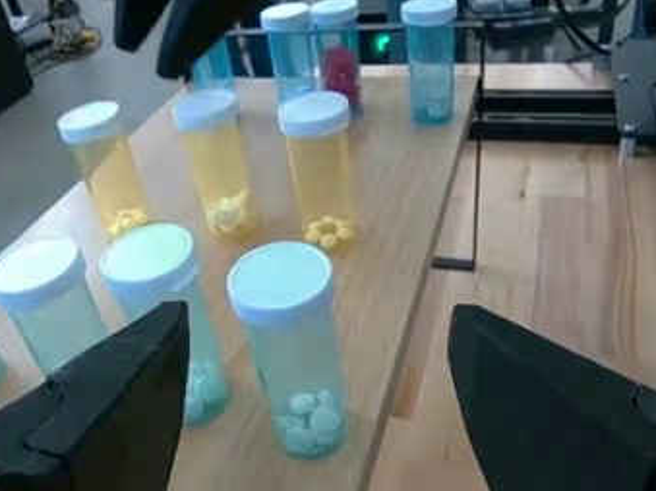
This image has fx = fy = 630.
(1) Reading the picture downward from its upper edge, which comes last, the white cap at pixel (281, 279) or the yellow bottle at pixel (91, 132)?
Solution: The white cap.
(2) Which way should the gripper drift, left or right, to steer clear of the yellow bottle at pixel (91, 132)?
Solution: Right.
(3) Going to the white cap at pixel (281, 279) after the yellow bottle at pixel (91, 132), would the gripper head left or right?
Solution: Right.
